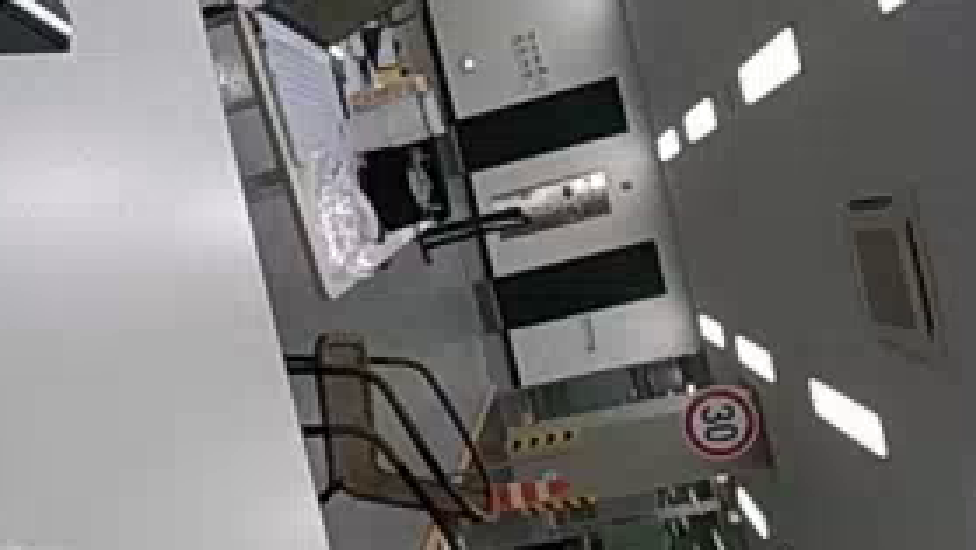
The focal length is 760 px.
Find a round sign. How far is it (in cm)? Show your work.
Pixel: (722, 422)
Edge pixels: (720, 387), (720, 460)
Size in the image = 460 - 387 = 73 px
Physical size: about 45.8 cm
Distance from the camera = focal length * physical size / size in the image = 760 * 45.8 / 73 = 476.8 cm
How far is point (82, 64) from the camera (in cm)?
47.8
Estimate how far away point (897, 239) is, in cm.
368.3
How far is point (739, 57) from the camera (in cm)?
564.6
